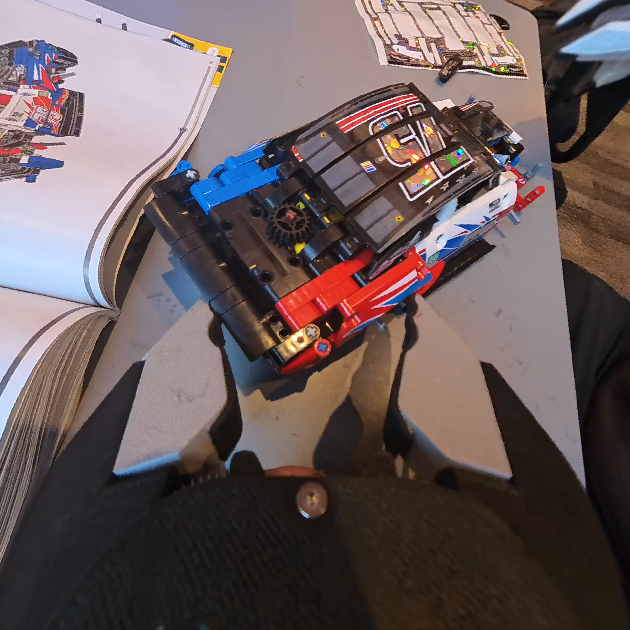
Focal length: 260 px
For this image, is the surface at (331, 581) less than 7 cm away from the camera? Reply YES or NO. -> YES.
Need depth of the surface at (120, 22) from the camera. A rough figure will do. -> I'd estimate 23 cm.
distance camera the surface at (135, 260)
A rough figure will do. -> 16 cm from the camera.
Tell me how far into the scene the surface at (104, 572) sits, measured from the camera. A rough figure will do. -> Maybe 4 cm.
How far off is the surface at (104, 572) from the surface at (135, 260)? A rough figure will do. -> About 16 cm, straight-line.
Estimate depth: the surface at (399, 8). A rough figure will do. -> It's roughly 33 cm from the lens.
Checking: how far is the surface at (320, 327) from my camera right now? A rough figure will do. -> Estimated at 12 cm.
I'd like to know the distance between the surface at (399, 8) and the surface at (320, 327). A rough figure will do. -> approx 45 cm
